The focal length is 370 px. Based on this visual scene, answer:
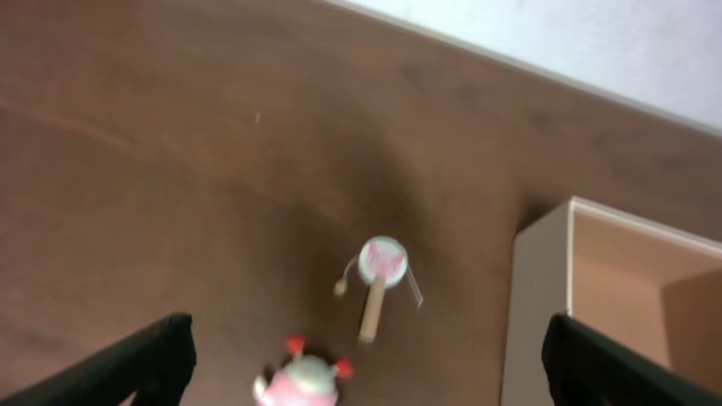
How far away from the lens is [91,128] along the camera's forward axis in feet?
1.314

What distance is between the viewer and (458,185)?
445mm

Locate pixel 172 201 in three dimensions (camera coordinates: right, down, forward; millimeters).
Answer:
(-199, -2, 378)

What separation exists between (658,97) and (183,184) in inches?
26.14

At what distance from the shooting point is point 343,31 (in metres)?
0.534

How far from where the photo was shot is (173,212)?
37.4cm

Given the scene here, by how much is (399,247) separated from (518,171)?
20.1cm

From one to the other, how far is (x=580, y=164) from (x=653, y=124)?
175 millimetres

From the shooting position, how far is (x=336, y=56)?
50.8 centimetres

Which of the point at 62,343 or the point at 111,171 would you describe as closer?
the point at 62,343

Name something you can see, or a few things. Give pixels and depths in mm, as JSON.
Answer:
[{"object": "drum-rattle", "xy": [379, 262], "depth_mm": 375}]

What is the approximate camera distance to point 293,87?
472 mm

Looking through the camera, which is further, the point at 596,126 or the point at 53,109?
the point at 596,126

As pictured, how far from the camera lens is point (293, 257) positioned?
1.225 feet

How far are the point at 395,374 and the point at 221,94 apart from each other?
14.76 inches

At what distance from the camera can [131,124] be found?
411 millimetres

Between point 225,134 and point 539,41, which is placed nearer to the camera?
point 225,134

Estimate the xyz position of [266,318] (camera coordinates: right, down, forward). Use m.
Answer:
(-0.091, 0.108, 0.343)
